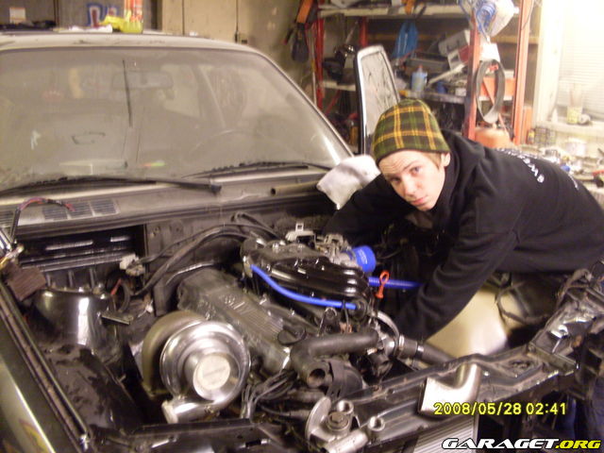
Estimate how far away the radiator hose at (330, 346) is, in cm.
148.0
